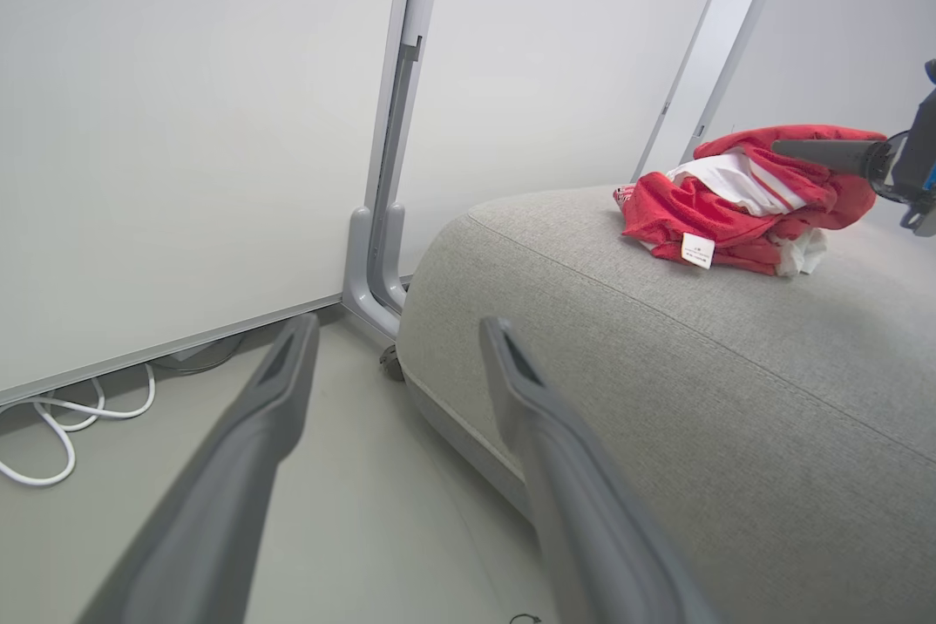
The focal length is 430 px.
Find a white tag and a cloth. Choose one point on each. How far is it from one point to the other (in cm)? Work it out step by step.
White tag: at (697, 247), depth ≈ 35.8 cm
Cloth: at (748, 198), depth ≈ 36.6 cm
Difference across the image ≈ 6.9 cm
Depth difference = 36.6 - 35.8 = 0.8 cm
Distance = sqrt(difference across the image^2 + depth difference^2) = sqrt(6.9^2 + 0.8^2) = 6.9 cm
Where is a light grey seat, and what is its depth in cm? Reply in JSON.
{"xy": [767, 391], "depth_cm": 28.6}
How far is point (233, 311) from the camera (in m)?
0.629
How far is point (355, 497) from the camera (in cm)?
51.9
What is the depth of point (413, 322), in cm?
53.4
